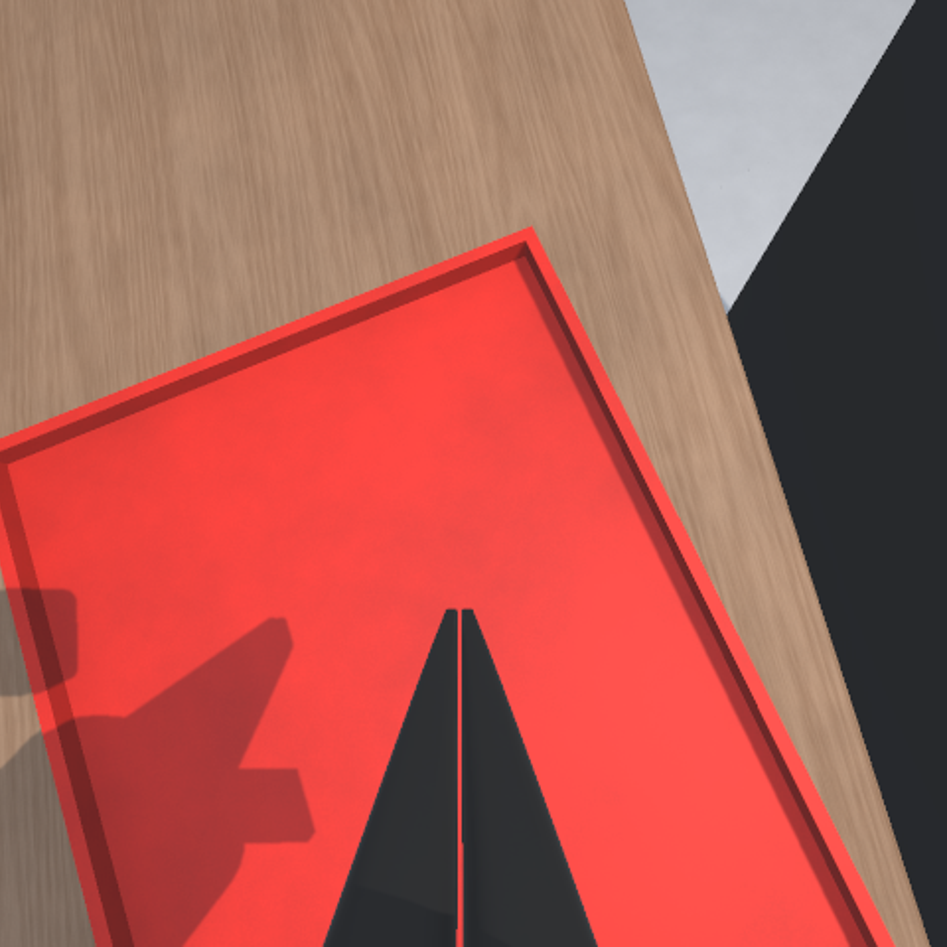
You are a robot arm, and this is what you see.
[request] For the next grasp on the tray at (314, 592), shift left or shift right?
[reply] Left.
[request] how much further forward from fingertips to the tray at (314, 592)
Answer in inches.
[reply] 4.3 in.
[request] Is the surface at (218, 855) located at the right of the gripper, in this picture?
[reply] No.
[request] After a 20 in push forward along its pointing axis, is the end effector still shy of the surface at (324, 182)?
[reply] No.
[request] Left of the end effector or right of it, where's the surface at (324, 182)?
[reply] Left.
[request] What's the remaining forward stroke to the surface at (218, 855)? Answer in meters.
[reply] 0.063 m.
